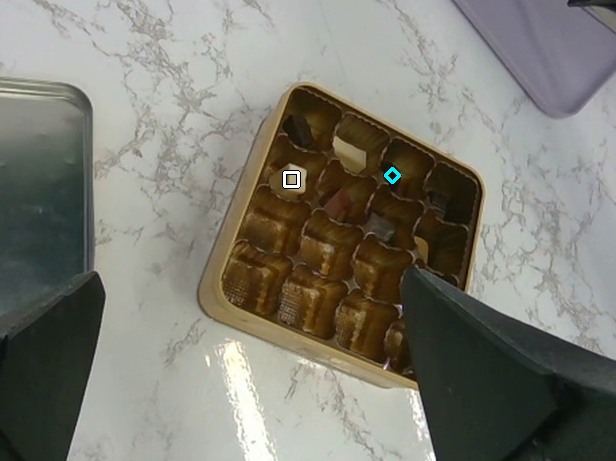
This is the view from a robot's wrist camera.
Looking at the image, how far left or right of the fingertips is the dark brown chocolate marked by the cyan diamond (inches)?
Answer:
right by 4.5 in
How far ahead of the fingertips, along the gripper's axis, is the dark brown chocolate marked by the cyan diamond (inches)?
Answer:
8.8 in
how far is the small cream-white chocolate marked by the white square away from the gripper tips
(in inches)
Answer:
9.4 in
